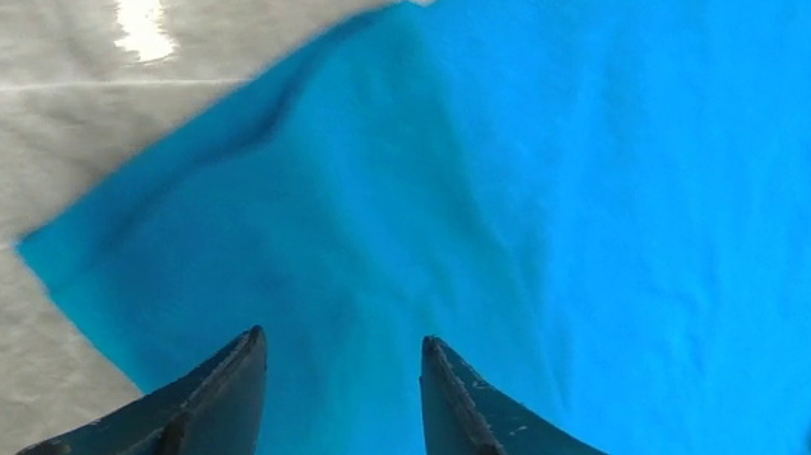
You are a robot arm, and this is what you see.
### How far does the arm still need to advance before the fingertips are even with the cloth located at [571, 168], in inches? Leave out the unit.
3.3

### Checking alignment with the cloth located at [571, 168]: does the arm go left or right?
right

